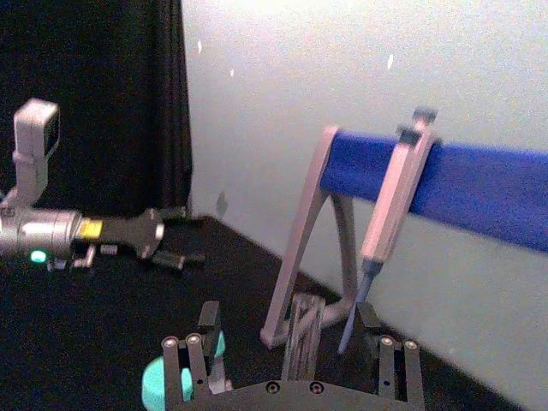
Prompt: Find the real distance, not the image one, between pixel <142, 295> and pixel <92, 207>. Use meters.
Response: around 0.520 meters

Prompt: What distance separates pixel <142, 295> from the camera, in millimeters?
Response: around 535 millimeters

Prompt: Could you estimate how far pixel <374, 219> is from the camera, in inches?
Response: around 11.6 inches

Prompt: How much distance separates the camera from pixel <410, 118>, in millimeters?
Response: around 427 millimeters

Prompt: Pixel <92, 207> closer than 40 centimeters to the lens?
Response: no

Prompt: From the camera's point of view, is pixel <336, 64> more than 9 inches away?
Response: yes

